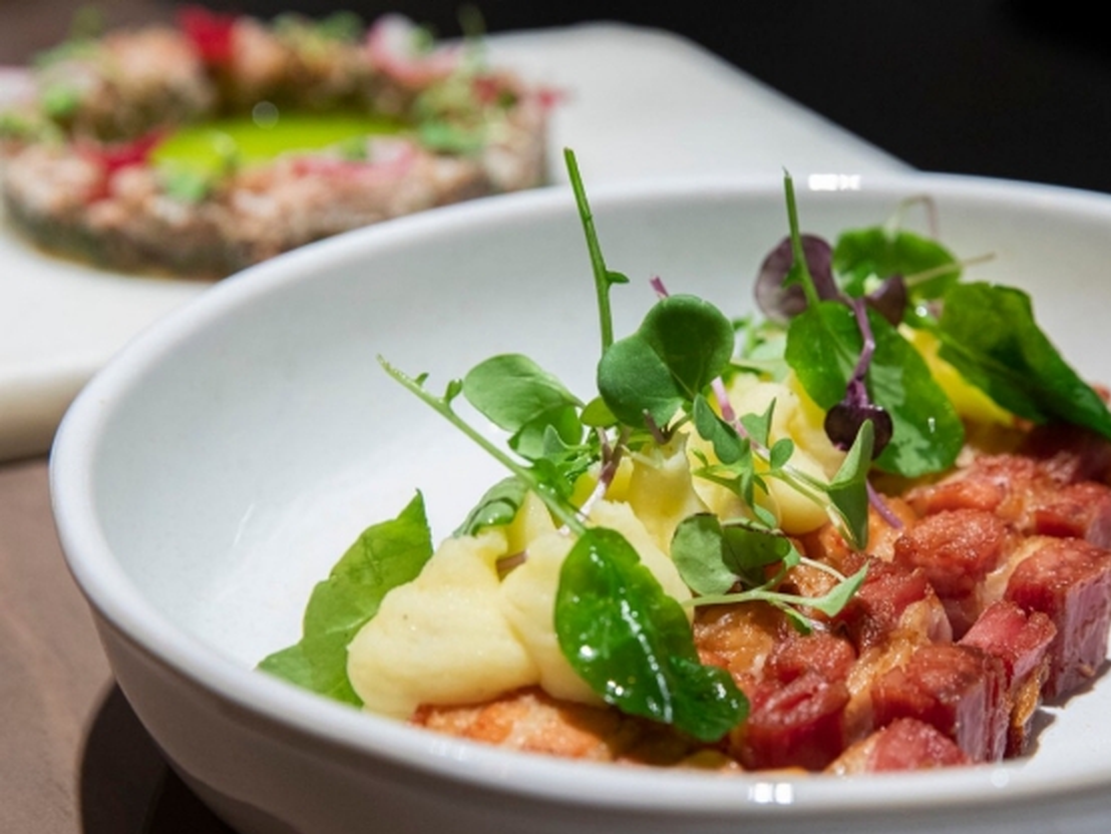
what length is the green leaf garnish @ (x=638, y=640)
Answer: 2.8 centimetres
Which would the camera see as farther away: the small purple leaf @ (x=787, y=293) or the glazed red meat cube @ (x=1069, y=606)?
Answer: the small purple leaf
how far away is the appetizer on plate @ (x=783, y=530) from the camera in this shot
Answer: 30.1 centimetres
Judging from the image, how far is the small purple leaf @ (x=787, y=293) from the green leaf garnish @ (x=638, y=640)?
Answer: 12.2 centimetres
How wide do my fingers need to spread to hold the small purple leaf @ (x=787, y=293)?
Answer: 1.2 centimetres
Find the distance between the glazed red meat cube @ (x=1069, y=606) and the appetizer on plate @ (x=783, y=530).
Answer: 4.1 centimetres
